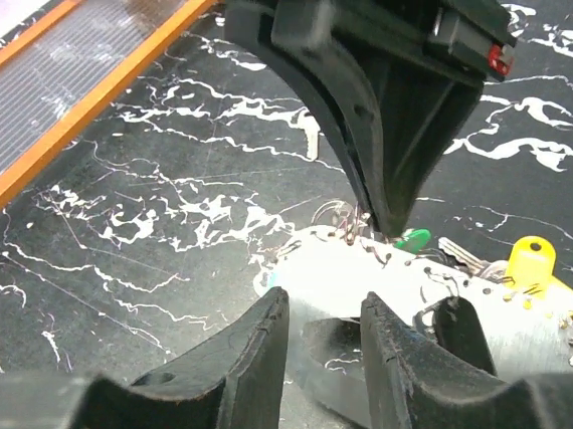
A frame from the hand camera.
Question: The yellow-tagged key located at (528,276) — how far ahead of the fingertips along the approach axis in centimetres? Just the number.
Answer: 4.7

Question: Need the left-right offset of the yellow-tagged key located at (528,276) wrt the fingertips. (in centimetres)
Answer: right 10.3

